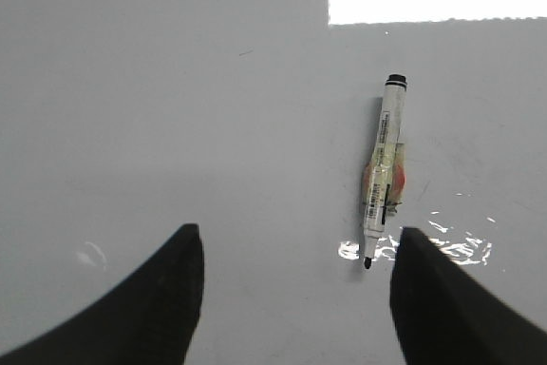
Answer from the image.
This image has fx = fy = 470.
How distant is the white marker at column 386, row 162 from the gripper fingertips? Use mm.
216 mm

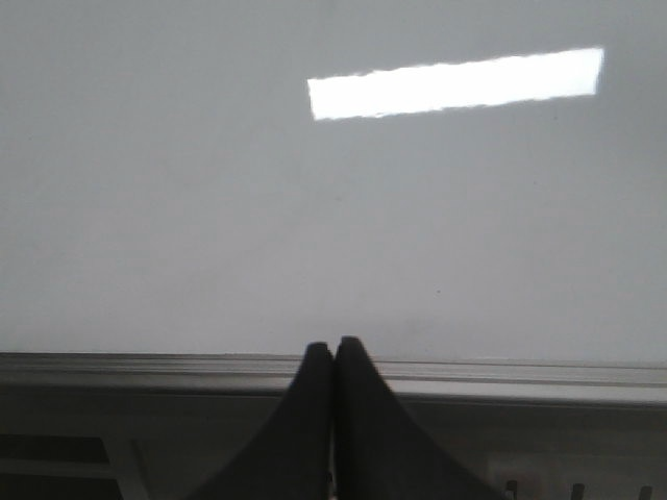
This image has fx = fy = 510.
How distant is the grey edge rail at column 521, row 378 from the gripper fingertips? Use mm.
162 mm

